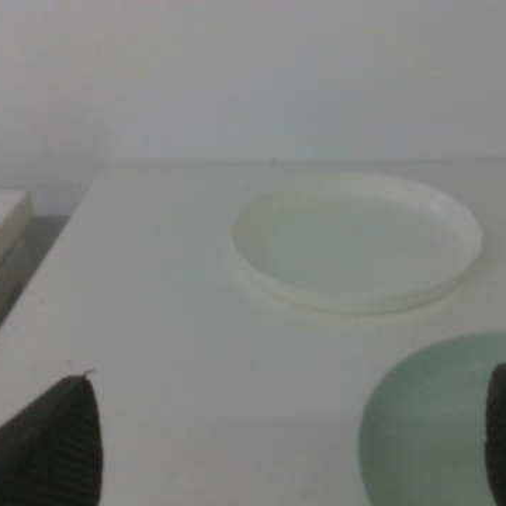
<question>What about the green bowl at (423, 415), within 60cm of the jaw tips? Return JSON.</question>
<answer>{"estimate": true}</answer>
